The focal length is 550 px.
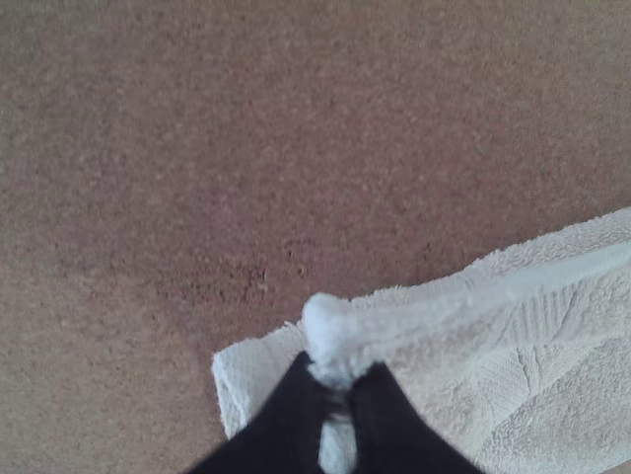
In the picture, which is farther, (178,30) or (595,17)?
(595,17)

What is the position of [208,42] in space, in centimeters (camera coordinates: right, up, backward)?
(-4.2, 6.5, -15.8)

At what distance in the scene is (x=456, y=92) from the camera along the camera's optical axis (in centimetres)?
18.0

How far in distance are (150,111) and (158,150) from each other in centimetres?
1.3

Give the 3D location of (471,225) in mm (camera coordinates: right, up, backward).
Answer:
(47, 8, -189)

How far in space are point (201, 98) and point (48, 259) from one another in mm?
73

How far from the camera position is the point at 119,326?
0.537 feet

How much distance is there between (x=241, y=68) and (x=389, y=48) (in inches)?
1.98

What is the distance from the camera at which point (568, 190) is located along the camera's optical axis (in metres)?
0.20

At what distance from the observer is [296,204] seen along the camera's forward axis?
0.565ft

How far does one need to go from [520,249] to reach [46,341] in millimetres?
170

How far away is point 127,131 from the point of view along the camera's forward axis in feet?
0.51

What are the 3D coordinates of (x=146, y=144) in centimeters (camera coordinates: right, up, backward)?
(-6.0, 3.2, -15.8)

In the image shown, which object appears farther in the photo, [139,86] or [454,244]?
[454,244]

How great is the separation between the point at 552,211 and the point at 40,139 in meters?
0.19

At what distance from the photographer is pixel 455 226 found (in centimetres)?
18.7

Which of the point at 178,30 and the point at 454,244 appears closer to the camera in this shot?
the point at 178,30

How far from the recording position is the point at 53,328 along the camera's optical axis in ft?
0.52

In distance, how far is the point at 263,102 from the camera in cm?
16.5

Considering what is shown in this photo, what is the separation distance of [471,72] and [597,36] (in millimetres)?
72

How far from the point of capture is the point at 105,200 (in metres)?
0.16
